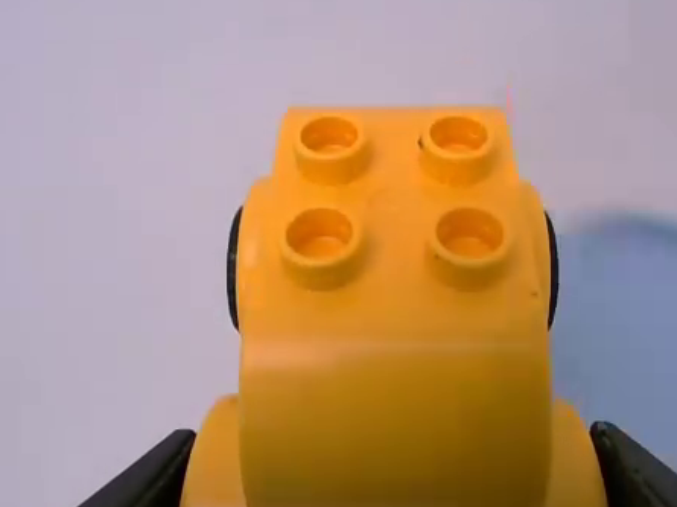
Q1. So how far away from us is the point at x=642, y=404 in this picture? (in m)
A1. About 0.223 m.

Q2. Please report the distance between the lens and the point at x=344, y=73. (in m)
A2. About 0.306 m.

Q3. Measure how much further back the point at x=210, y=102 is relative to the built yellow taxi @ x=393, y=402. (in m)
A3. About 0.236 m.

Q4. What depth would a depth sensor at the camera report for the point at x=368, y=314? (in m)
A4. About 0.066 m.

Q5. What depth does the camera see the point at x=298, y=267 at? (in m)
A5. About 0.067 m.

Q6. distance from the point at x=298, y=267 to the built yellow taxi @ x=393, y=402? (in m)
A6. About 0.018 m.

